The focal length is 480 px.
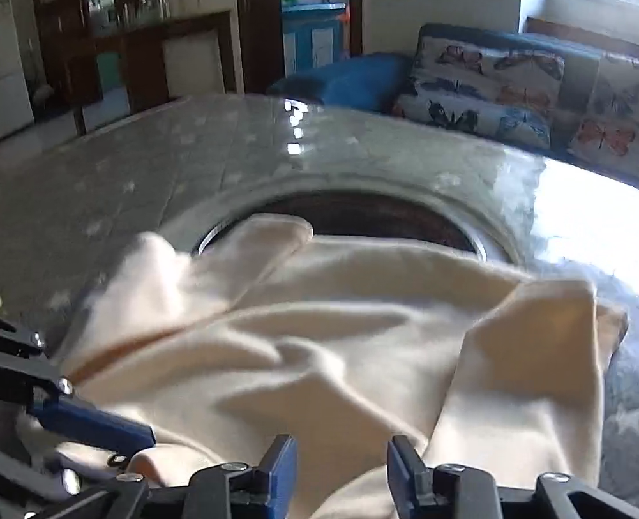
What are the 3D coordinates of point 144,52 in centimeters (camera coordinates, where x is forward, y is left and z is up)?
(273.5, 112.8, 138.0)

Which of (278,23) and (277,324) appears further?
(278,23)

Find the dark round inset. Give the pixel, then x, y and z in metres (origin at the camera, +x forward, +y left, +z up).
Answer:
(373, 206), at (0.452, -0.051, 0.051)

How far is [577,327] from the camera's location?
0.793ft

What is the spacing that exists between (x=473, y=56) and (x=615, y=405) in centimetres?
179.4

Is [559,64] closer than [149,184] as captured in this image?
No

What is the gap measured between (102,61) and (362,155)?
4219 millimetres

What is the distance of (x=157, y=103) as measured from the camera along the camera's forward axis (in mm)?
3190

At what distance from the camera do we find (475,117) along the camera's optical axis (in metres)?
1.618

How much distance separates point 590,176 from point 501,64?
1.364m

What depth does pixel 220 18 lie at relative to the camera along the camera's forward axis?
8.670ft

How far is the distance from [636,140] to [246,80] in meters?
2.244

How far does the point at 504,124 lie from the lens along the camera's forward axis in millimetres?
1579

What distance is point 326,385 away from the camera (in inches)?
9.42

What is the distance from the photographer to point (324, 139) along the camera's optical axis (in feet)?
2.020

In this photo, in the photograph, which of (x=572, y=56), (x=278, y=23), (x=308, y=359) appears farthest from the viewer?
(x=278, y=23)

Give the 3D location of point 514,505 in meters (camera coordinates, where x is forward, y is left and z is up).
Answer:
(0.078, -0.038, -0.047)

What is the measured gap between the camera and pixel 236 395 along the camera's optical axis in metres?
0.249
